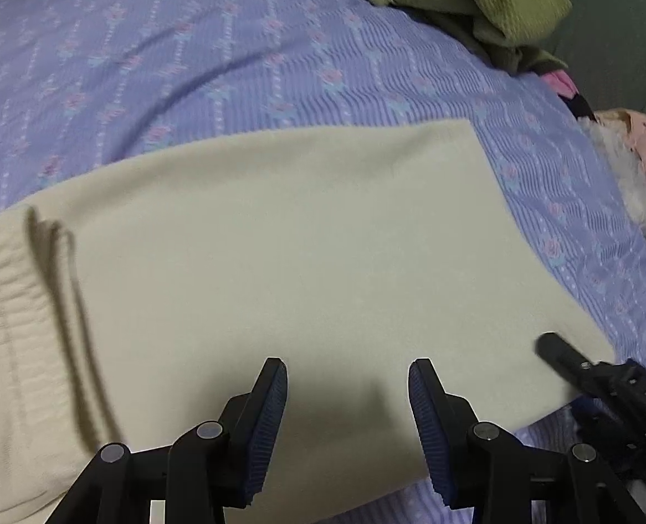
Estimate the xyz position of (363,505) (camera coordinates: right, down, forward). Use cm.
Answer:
(2.0, 12.9, 14.6)

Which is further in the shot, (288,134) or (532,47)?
(532,47)

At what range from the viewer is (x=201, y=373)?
0.158 m

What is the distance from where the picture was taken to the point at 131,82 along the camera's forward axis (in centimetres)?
23.6

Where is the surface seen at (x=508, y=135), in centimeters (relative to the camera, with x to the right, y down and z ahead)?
(19.2, -13.6, 30.3)

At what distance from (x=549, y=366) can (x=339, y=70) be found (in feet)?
0.994

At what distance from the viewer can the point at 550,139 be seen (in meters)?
0.327

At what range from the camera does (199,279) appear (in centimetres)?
17.6

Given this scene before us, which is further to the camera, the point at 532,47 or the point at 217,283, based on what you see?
the point at 532,47

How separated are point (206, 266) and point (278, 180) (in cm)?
7.2

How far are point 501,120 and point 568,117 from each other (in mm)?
180

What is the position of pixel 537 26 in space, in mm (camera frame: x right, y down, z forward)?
(291, -341, 322)

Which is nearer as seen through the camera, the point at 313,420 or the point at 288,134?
the point at 313,420

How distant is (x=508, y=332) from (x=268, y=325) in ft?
0.495

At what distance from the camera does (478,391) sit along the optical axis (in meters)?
0.172

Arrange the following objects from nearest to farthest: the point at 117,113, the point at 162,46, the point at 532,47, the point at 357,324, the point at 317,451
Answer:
the point at 317,451, the point at 357,324, the point at 117,113, the point at 162,46, the point at 532,47

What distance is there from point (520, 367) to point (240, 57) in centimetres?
34.0

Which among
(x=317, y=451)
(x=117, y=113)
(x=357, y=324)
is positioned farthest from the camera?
(x=117, y=113)

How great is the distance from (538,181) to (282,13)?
346 mm

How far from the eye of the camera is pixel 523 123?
1.065 ft

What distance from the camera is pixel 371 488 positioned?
14.2 centimetres

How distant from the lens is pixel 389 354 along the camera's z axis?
17.9cm

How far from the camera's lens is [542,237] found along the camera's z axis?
0.250m
